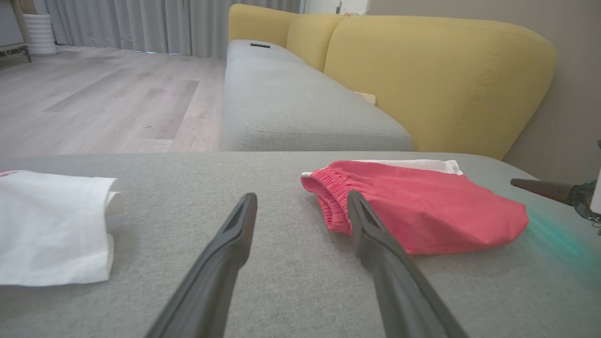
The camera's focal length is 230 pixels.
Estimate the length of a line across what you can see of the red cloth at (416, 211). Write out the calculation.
True size ≈ 24.1 cm
Edge pixels: (317, 198), (526, 226)
Size in the image = sqrt((526 - 317)^2 + (226 - 198)^2) = 211 px
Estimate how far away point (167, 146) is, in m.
1.081
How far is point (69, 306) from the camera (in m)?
0.149
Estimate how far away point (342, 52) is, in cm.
128.5
